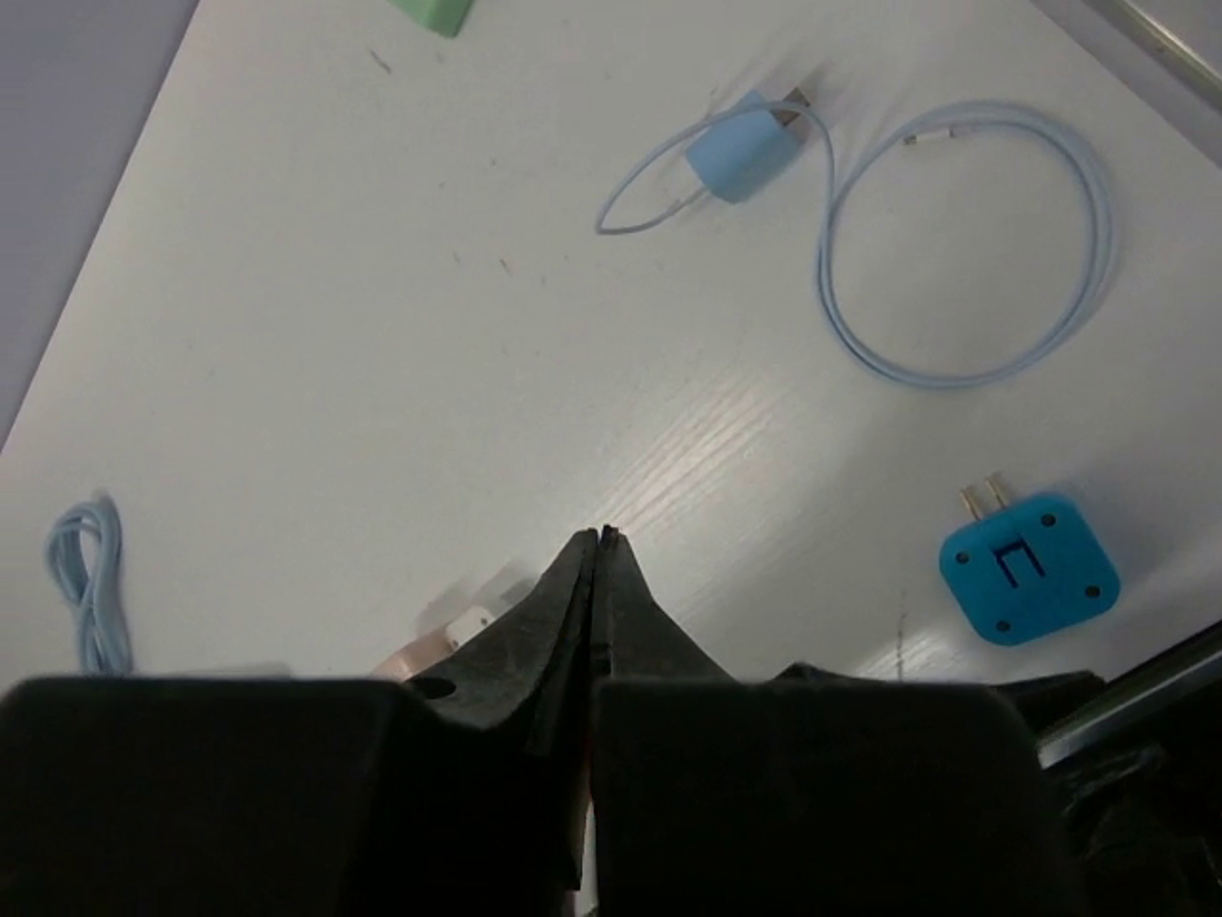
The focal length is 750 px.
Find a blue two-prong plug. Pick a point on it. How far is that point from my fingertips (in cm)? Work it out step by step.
Where the fingertips would meet: pixel (599, 548), depth ≈ 14.9 cm
Blue two-prong plug: pixel (1028, 574), depth ≈ 33.5 cm
Ahead = object depth − fingertip depth = 33.5 − 14.9 = 18.6 cm
Right of the fingertips ≈ 18.6 cm
Down from the fingertips ≈ 3.5 cm
Total distance = √(ahead² + right² + down²) = √(18.6² + 18.6² + 3.5²) = 26.5 cm
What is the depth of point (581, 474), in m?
0.45
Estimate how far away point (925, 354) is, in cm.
35.6
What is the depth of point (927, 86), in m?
0.34
